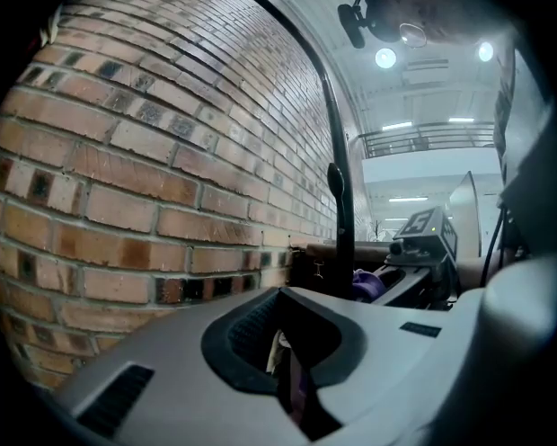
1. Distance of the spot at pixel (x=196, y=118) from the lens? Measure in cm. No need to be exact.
Somewhere near 22 cm.
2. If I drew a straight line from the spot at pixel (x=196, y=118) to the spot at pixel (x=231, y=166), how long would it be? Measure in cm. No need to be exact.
About 13 cm.
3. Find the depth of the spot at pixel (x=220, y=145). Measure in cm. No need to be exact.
Close to 27 cm.
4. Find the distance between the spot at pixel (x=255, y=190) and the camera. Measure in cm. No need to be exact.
Approximately 35 cm.
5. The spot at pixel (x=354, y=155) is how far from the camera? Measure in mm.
About 1964 mm.
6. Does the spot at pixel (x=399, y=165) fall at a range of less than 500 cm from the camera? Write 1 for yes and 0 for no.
1
